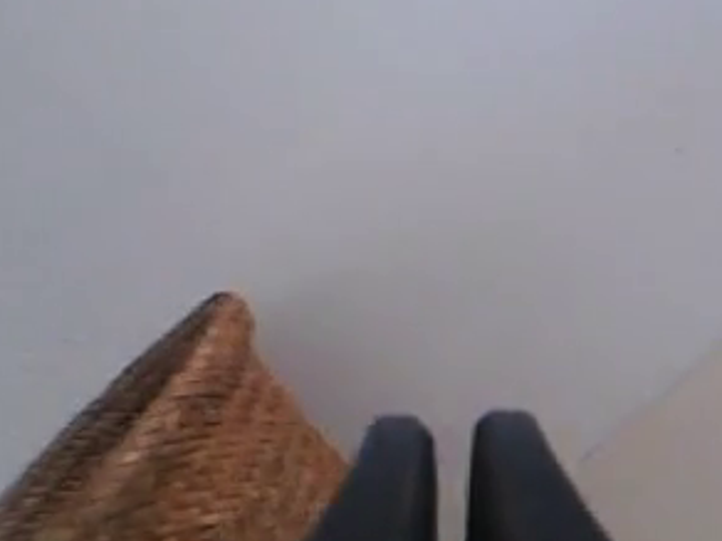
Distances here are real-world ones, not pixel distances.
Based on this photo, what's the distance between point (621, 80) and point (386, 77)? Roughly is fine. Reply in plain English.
Measured point to point, point (621, 80) and point (386, 77) are 0.13 meters apart.
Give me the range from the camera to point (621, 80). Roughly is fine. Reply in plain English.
The z-distance from the camera to point (621, 80) is 0.64 meters.
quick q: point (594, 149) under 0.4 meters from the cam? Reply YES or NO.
NO
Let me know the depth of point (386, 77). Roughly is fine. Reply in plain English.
The camera sees point (386, 77) at a depth of 0.64 meters.
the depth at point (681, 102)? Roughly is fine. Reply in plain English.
The photo places point (681, 102) at a depth of 0.65 meters.
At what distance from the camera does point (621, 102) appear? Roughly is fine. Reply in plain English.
The camera's distance to point (621, 102) comes out to 0.65 meters.
